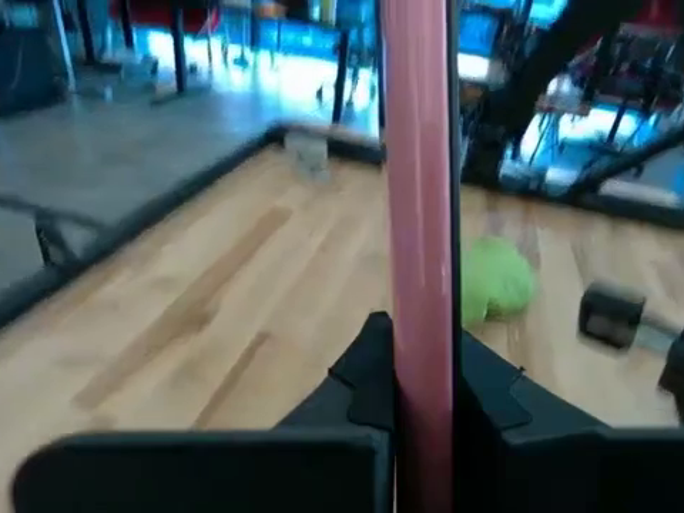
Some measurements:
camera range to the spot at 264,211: 590mm
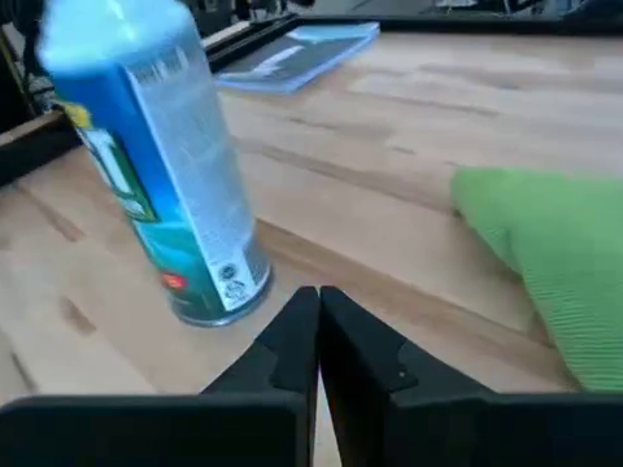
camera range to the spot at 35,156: 463mm
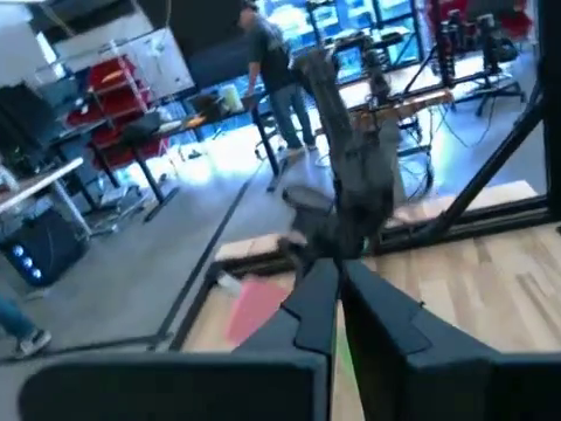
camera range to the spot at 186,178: 4331mm
